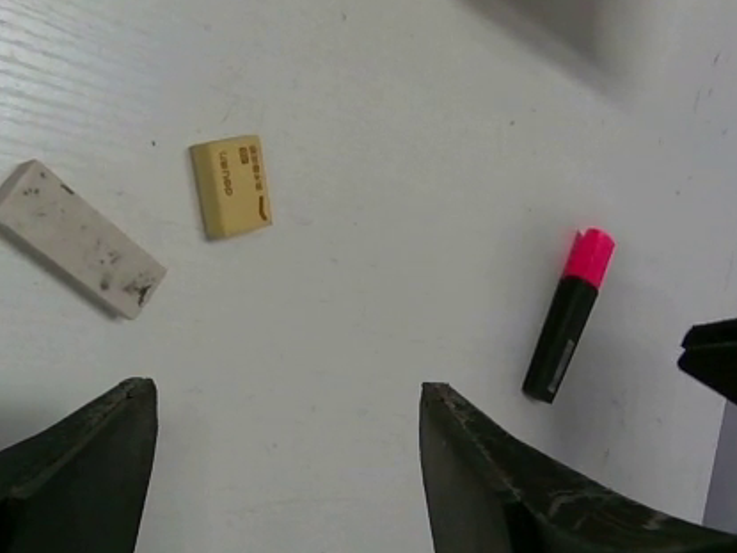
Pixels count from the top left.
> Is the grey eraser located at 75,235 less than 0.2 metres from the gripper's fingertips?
yes
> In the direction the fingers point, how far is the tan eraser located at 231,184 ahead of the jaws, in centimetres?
10.4 centimetres
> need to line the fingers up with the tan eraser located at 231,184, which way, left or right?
left
